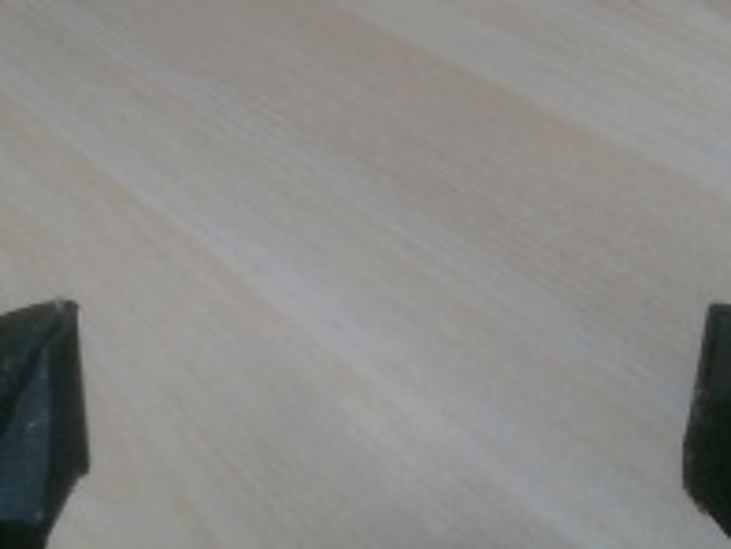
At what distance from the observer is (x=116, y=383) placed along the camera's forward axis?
162 millimetres

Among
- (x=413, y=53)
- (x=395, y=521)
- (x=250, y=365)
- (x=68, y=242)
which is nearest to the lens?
(x=395, y=521)

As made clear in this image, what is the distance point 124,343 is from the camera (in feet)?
0.549

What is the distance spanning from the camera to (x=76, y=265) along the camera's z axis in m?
0.181

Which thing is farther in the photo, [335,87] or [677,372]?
[335,87]

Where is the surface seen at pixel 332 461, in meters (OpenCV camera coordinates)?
(-0.006, 0.034, 0.148)

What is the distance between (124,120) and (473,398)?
0.119m

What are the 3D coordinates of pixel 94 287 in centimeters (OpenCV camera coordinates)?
(-6.1, 0.3, 17.7)

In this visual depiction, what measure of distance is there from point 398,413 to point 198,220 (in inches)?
2.67

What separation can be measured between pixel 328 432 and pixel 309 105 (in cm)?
9.0

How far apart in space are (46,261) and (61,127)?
1.77 inches

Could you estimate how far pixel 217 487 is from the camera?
147 millimetres

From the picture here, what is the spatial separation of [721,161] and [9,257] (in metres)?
0.162

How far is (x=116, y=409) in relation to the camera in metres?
0.158

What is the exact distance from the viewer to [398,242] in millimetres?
176

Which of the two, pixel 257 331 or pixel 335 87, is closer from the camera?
pixel 257 331

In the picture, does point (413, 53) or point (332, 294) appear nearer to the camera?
point (332, 294)

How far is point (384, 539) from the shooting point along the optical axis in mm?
139

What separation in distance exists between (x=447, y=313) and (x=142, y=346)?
6.3 cm

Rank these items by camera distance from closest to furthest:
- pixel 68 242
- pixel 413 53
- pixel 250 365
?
pixel 250 365 < pixel 68 242 < pixel 413 53

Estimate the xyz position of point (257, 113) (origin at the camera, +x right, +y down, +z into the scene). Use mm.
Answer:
(-28, -41, 205)

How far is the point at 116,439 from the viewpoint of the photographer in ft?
0.506

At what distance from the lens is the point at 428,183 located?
7.31 inches
